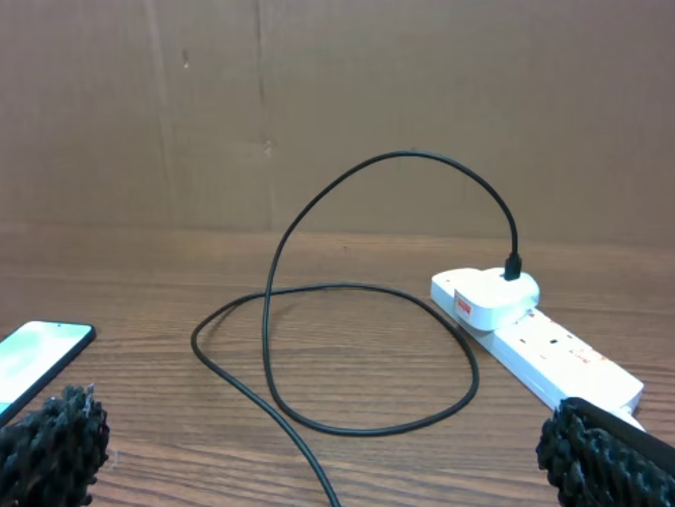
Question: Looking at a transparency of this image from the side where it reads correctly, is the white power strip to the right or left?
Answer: right

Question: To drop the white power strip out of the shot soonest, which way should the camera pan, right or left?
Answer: left

